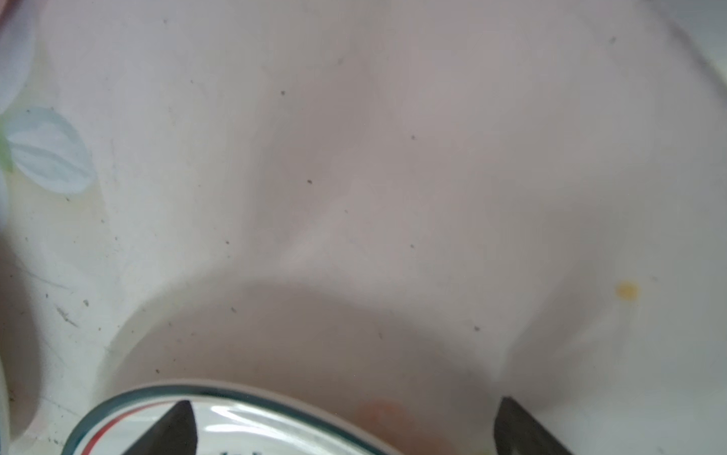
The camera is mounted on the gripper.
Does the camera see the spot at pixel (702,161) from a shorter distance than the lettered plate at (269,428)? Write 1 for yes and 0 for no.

1

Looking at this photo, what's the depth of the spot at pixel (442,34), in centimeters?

approximately 8.1 centimeters

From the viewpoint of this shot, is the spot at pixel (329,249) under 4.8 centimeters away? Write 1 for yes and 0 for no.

0

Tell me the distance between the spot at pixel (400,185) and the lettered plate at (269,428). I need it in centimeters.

approximately 8.8 centimeters

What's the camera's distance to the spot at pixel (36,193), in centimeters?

approximately 12.4 centimeters

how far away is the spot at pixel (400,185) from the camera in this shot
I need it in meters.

approximately 0.092 meters

